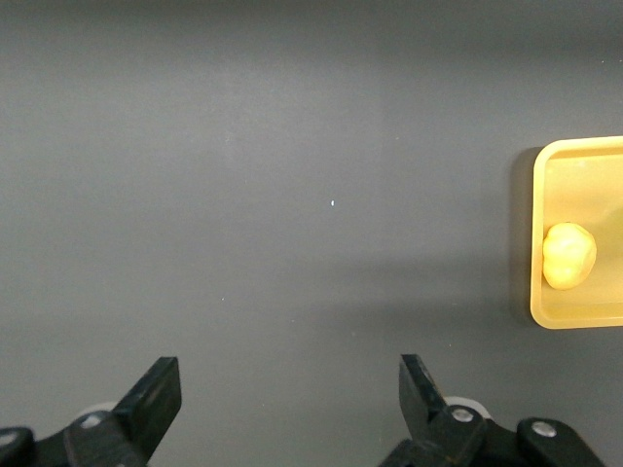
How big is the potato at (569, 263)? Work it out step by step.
True size ≈ 9.1 cm
Edge pixels: (569, 222), (569, 289)
Size in the image = 289 - 222 = 67 px
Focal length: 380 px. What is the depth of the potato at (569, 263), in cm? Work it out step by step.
Distance from the camera = focal length × true size / size in the image = 380 × 9.1 / 67 = 51.6 cm
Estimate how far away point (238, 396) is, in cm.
59.8
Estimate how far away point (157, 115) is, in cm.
52.8
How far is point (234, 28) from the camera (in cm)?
50.6
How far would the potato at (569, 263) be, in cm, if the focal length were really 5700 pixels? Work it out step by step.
Distance from the camera = focal length × true size / size in the image = 5700 × 9.1 / 67 = 774.2 cm
